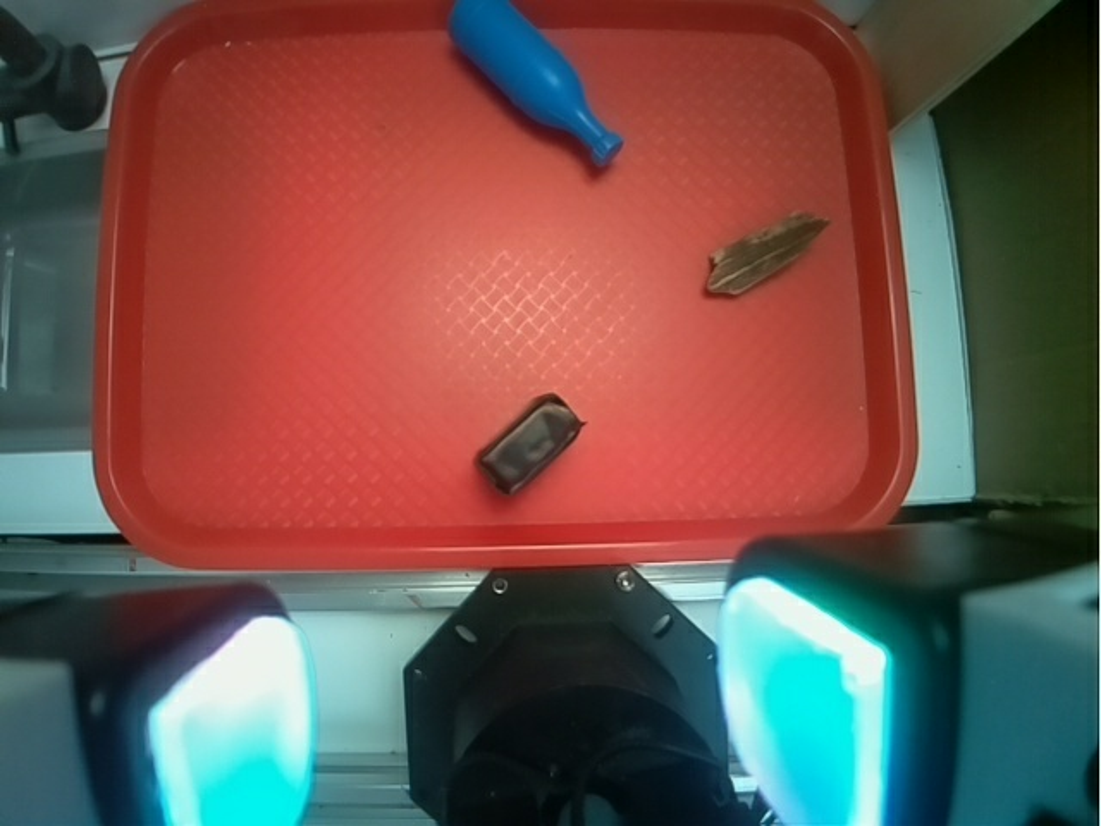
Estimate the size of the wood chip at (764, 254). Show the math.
Physical size: about 7.0 cm
Edges: (706, 284), (827, 223)
Apparent size = sqrt((827 - 706)^2 + (284 - 223)^2) = 136 px
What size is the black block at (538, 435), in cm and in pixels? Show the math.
Physical size: about 4.5 cm
Edges: (490, 481), (568, 408)
Apparent size = sqrt((568 - 490)^2 + (481 - 408)^2) = 107 px
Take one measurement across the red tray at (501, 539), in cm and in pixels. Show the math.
Physical size: about 40.4 cm
Edges: (98, 285), (905, 285)
Apparent size = 905 - 98 = 807 px
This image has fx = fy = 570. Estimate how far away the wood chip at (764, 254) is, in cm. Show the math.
Distance from the camera = focal length * physical size / apparent size = 570 * 7.0 / 136 = 29.3 cm
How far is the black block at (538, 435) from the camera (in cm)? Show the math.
Distance from the camera = focal length * physical size / apparent size = 570 * 4.5 / 107 = 24.0 cm
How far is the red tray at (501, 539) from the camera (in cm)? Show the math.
Distance from the camera = focal length * physical size / apparent size = 570 * 40.4 / 807 = 28.5 cm
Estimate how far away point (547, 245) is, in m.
0.289
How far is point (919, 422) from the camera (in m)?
0.294
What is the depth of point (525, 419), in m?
0.241
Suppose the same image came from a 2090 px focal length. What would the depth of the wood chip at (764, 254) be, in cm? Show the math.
Distance from the camera = focal length * physical size / apparent size = 2090 * 7.0 / 136 = 107.6 cm
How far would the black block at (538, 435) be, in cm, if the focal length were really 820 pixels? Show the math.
Distance from the camera = focal length * physical size / apparent size = 820 * 4.5 / 107 = 34.5 cm
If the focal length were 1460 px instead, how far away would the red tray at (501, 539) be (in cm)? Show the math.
Distance from the camera = focal length * physical size / apparent size = 1460 * 40.4 / 807 = 73.1 cm
